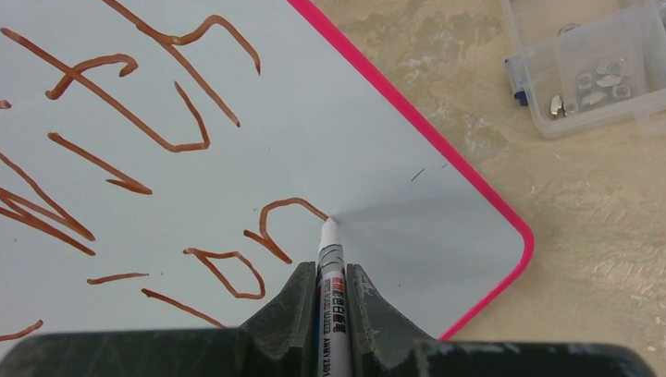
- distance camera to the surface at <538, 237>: 24.7 cm
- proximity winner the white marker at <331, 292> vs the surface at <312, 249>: The white marker at <331, 292>
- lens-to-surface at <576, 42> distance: 22.5 cm
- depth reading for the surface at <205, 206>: 16.6 cm
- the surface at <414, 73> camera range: 30.2 cm
